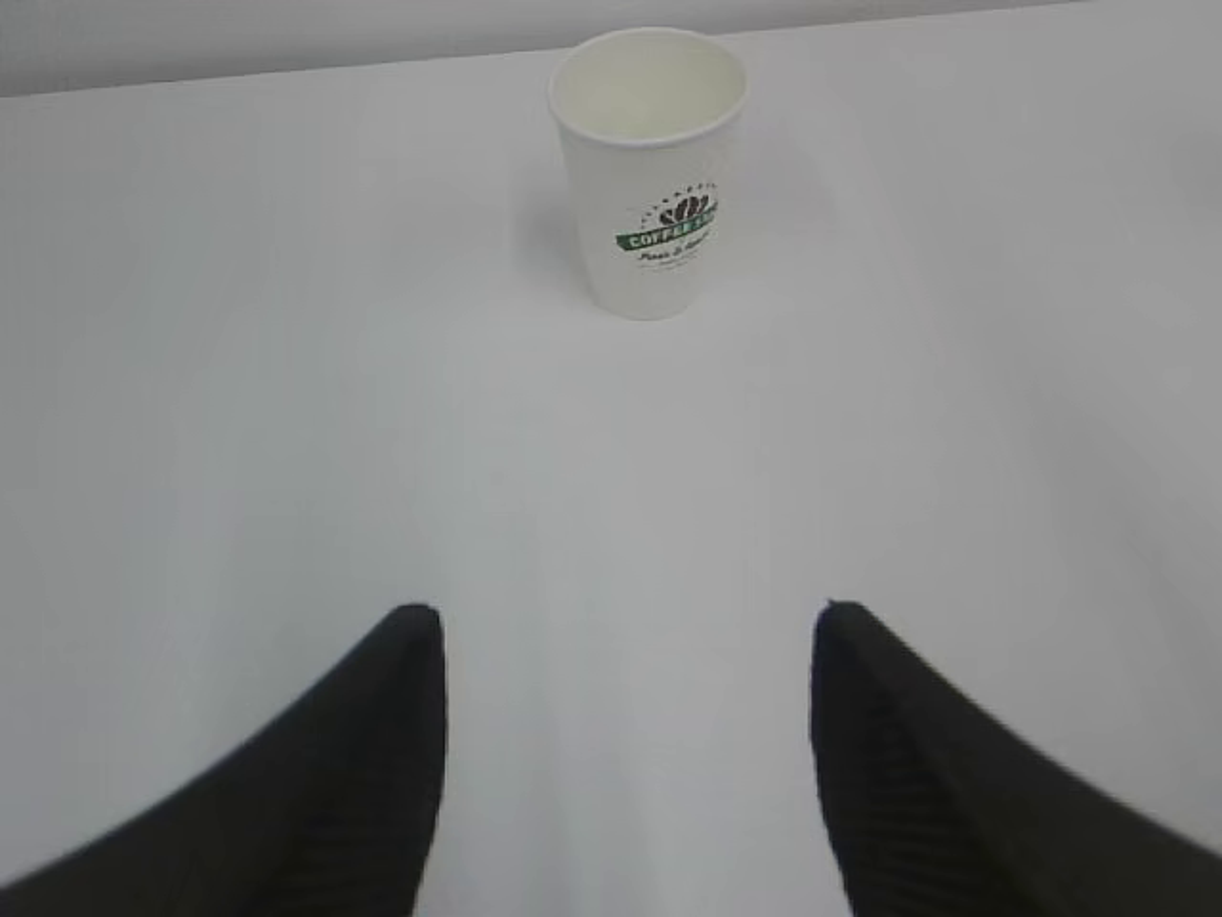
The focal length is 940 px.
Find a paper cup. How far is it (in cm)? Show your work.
Position in the image: (650, 169)
Edge pixels: (568, 174), (732, 174)
Apparent span = 732 − 568 = 164 px
True span ≈ 7.7 cm
Depth = focal length × true span ÷ apparent span = 940 × 7.7 ÷ 164 = 44.1 cm
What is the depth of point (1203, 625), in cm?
37.6
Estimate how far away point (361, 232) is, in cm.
53.7
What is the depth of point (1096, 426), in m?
0.440
